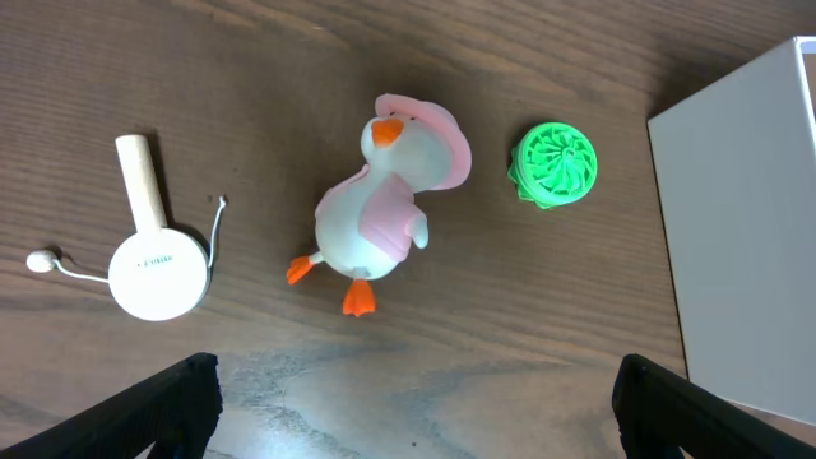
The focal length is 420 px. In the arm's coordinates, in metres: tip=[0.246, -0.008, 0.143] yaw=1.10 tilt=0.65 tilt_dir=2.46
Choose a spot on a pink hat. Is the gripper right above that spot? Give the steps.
Pink hat: at (392, 102)
Where the gripper would land: (367, 332)
Gap right in the image ≈ 0.007 m
Gap up in the image ≈ 0.123 m
Image right, in the arm's axes = (cos(yaw), sin(yaw)) = (cos(1.10), sin(1.10)) = (0.454, 0.891)
Image up, in the arm's axes = (-sin(yaw), cos(yaw)) = (-0.891, 0.454)
Move = gap right * image right + gap up * image up = 0.007 * (0.454, 0.891) + 0.123 * (-0.891, 0.454) = (-0.106, 0.062) m
New position = tip + move = (0.246, -0.008) + (-0.106, 0.062) = (0.140, 0.054) m
Distance to move = sqrt((-0.106)^2 + 0.062^2) = 0.123 m
Lined up (within 0.02 m)? 0.123 >= 0.02, so no
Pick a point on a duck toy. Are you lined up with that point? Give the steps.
Duck toy: at (370, 225)
Where the gripper would land: (367, 332)
Gap right in the image ≈ -0.003 m
Gap up in the image ≈ 0.055 m
Image right, in the arm's axes = (cos(yaw), sin(yaw)) = (cos(1.10), sin(1.10)) = (0.454, 0.891)
Image up, in the arm's axes = (-sin(yaw), cos(yaw)) = (-0.891, 0.454)
Move = gap right * image right + gap up * image up = -0.003 * (0.454, 0.891) + 0.055 * (-0.891, 0.454) = (-0.050, 0.022) m
New position = tip + move = (0.246, -0.008) + (-0.050, 0.022) = (0.196, 0.014) m
Distance to move = sqrt((-0.050)^2 + 0.022^2) = 0.055 m
Lined up (within 0.02 m)? 0.055 >= 0.02, so no
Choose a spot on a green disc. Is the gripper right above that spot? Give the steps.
Green disc: at (553, 167)
Where the gripper would land: (367, 332)
Gap right in the image ≈ 0.109 m
Gap up in the image ≈ 0.099 m
Image right, in the arm's axes = (cos(yaw), sin(yaw)) = (cos(1.10), sin(1.10)) = (0.454, 0.891)
Image up, in the arm's axes = (-sin(yaw), cos(yaw)) = (-0.891, 0.454)
Move = gap right * image right + gap up * image up = 0.109 * (0.454, 0.891) + 0.099 * (-0.891, 0.454) = (-0.039, 0.142) m
New position = tip + move = (0.246, -0.008) + (-0.039, 0.142) = (0.207, 0.134) m
Distance to move = sqrt((-0.039)^2 + 0.142^2) = 0.147 m
Lined up (within 0.02 m)? 0.147 >= 0.02, so no
